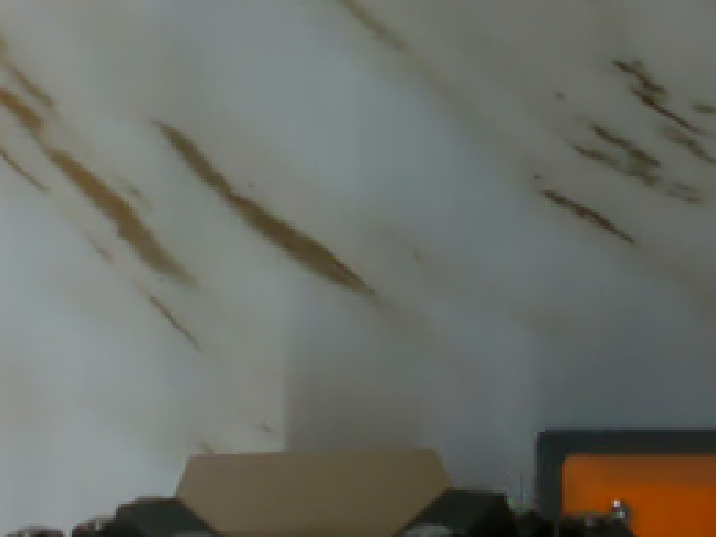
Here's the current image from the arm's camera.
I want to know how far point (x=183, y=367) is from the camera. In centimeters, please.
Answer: The depth is 32.9 centimeters.
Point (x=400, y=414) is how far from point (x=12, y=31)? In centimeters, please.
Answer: My estimate is 14.3 centimeters.
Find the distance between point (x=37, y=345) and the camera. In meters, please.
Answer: It's 0.327 meters away.
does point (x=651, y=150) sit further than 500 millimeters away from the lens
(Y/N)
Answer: N.
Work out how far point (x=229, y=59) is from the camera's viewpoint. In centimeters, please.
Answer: Maybe 32.4 centimeters.
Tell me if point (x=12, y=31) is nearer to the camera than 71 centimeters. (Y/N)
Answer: Y.
